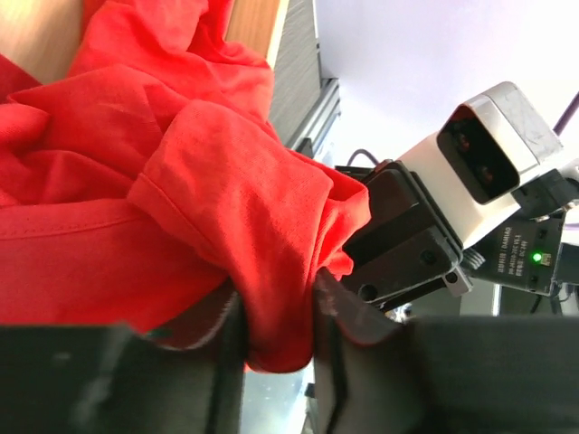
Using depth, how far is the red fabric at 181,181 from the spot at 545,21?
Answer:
Around 671 mm.
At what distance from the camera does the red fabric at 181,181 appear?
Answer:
117 mm or so.
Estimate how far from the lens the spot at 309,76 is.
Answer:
Roughly 564 mm from the viewpoint.
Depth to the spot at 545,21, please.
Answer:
Its depth is about 541 mm.
